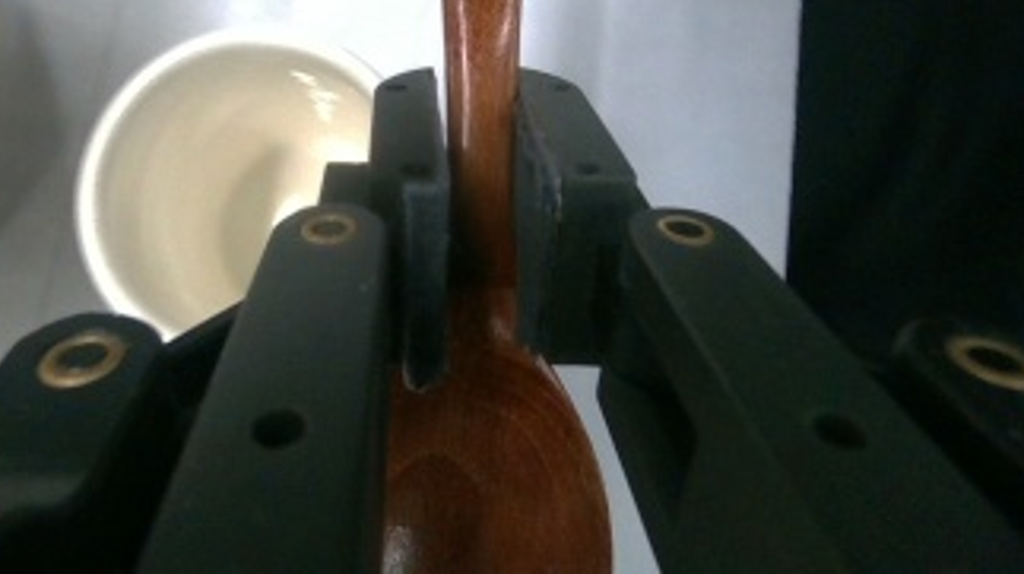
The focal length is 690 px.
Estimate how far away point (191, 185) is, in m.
0.16
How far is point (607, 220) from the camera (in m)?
0.08
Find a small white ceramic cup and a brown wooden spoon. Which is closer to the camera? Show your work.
Small white ceramic cup: at (201, 172), depth ≈ 15.9 cm
Brown wooden spoon: at (480, 52), depth ≈ 9.6 cm
Compare the depths: 9.6 < 15.9
Closer: brown wooden spoon
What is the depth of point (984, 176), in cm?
27.5
